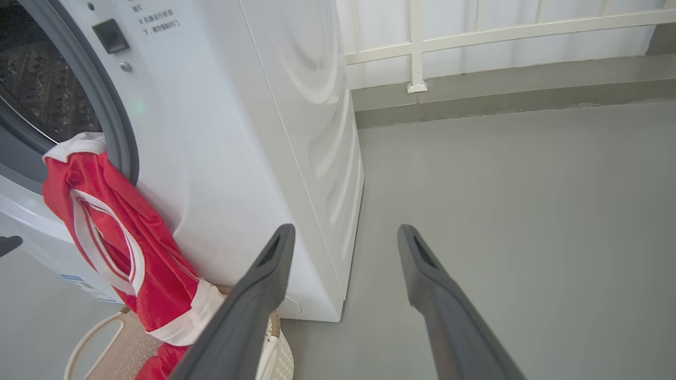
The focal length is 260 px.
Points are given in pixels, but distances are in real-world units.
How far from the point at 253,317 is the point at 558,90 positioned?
1.165m

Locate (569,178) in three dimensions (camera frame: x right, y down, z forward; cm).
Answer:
(56.3, -7.5, 62.2)

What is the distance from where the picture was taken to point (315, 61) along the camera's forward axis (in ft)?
1.219

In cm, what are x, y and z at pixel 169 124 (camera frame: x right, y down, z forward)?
(-15.1, -7.6, 23.2)

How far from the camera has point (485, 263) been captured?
0.502 meters

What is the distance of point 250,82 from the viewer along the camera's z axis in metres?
0.211

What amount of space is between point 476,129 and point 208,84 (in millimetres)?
907

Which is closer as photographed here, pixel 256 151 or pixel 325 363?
pixel 256 151

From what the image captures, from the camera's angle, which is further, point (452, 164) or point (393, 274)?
point (452, 164)

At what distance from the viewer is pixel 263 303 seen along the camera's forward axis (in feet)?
0.253

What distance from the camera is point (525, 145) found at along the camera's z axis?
0.758 metres

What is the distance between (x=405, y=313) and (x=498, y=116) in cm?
81.8

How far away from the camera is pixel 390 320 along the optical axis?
45.6 centimetres

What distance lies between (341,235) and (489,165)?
50.5 cm

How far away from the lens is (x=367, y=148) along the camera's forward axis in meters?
0.922

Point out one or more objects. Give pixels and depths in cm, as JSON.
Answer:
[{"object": "white railing", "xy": [415, 48], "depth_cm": 94.9}]

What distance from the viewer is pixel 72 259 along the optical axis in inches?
17.75

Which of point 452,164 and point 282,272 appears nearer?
point 282,272
